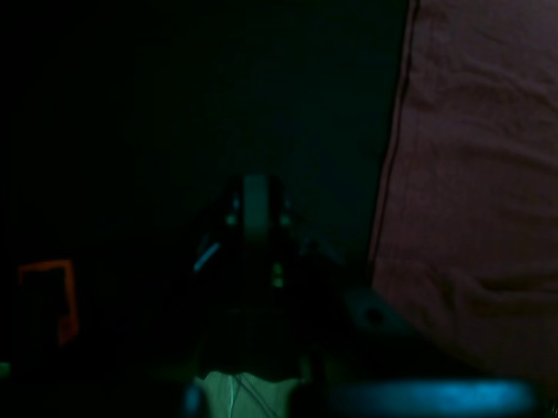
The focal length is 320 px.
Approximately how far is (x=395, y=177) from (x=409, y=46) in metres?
0.105

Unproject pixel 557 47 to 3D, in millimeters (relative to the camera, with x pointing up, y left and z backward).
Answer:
(143, -245, -297)

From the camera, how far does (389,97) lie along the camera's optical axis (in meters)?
0.249

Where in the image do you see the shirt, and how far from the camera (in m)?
(501, 202), 0.270 m

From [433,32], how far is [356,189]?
146mm

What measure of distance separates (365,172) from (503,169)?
0.124m

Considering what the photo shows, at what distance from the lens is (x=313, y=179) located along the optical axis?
23.0 cm

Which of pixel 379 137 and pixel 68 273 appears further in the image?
pixel 379 137

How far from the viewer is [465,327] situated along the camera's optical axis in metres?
0.248

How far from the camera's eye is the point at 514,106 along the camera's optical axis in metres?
0.281

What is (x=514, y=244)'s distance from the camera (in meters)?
0.267

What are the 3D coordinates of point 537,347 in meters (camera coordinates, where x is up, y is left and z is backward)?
(-0.109, -0.201, -0.261)

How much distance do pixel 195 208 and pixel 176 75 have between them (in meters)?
0.093

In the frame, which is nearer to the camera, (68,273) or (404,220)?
(68,273)

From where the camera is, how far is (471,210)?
0.857ft

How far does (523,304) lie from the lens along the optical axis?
26.2 cm

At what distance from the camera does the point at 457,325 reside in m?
0.246
